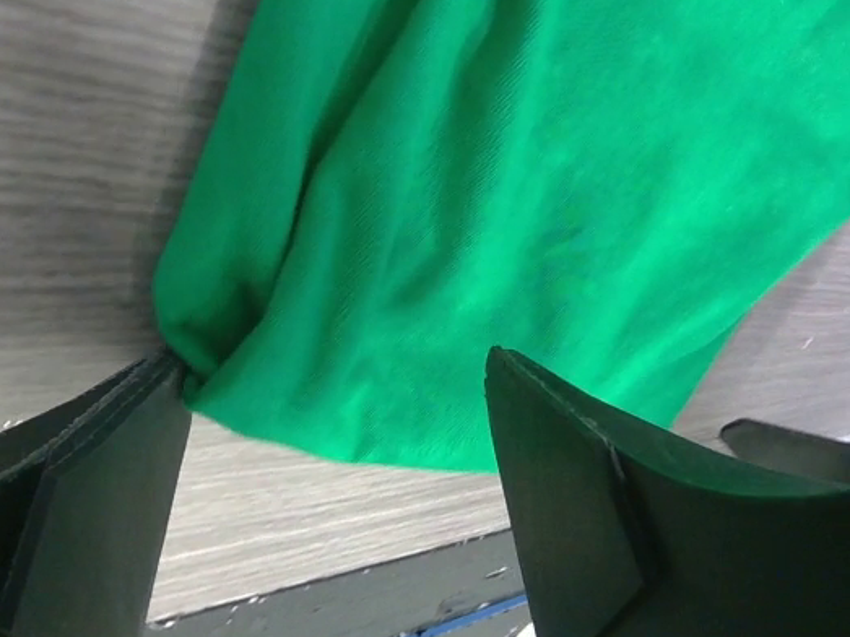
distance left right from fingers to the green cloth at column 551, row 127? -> Roughly 0.051 meters to the right.
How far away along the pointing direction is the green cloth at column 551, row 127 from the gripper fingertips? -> Approximately 0.040 meters.
